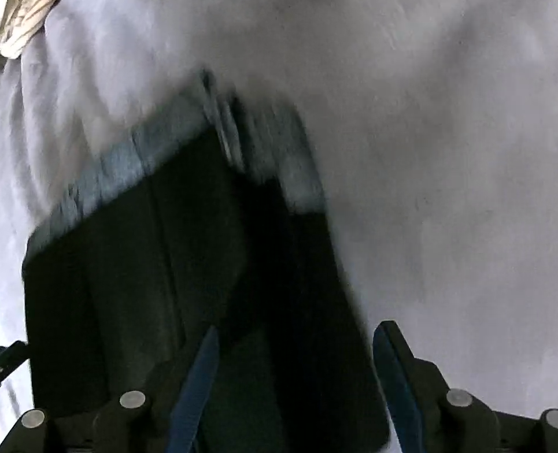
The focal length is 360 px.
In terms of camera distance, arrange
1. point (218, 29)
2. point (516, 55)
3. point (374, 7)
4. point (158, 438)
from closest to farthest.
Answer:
point (158, 438) < point (516, 55) < point (374, 7) < point (218, 29)

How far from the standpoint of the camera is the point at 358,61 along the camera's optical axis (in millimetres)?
159

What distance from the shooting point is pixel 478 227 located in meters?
0.130

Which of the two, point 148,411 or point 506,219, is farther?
point 506,219

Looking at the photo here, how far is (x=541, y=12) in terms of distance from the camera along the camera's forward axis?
11.3 centimetres

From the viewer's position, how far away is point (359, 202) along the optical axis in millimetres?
156

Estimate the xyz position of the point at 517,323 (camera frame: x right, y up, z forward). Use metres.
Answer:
(0.098, -0.039, 0.118)

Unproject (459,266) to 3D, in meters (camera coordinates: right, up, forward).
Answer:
(0.074, -0.016, 0.133)

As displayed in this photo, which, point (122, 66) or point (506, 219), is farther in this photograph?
point (122, 66)

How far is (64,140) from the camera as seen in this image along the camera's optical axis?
0.946 feet

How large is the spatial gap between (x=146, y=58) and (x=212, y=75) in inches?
2.98

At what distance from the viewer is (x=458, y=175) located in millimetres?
135

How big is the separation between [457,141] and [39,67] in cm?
49.6

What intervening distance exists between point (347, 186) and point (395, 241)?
33 mm

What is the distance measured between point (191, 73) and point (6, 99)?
47.0cm

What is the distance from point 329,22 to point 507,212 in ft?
0.427

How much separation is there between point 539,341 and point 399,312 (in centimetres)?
6.5

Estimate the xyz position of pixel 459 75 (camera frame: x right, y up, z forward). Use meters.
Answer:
(0.080, 0.069, 0.135)

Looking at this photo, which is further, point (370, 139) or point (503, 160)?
point (370, 139)

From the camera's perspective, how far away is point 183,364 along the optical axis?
92mm

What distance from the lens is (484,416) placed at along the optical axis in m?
0.061

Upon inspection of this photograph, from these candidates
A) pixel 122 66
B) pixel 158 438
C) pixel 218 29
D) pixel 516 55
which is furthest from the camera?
pixel 122 66

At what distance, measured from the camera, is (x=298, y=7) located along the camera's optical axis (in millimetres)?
175
